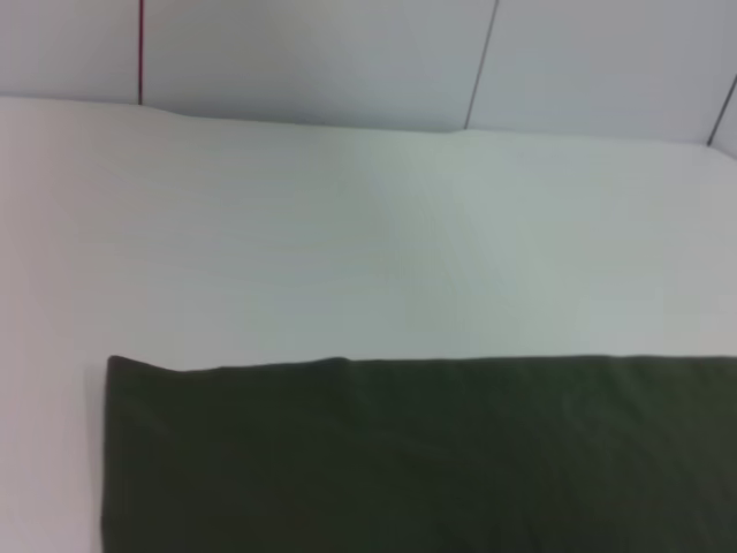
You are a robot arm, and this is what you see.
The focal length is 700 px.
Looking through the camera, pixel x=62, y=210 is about 0.515 m away.
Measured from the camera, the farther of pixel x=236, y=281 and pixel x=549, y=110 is pixel x=549, y=110.
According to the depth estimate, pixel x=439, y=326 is 0.461 m from the camera.
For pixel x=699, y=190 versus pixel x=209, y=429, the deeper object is pixel x=699, y=190.
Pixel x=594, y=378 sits 0.438 m from the camera.
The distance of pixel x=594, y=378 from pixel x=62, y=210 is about 0.387 m.
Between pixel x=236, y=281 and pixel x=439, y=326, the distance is 0.138 m.
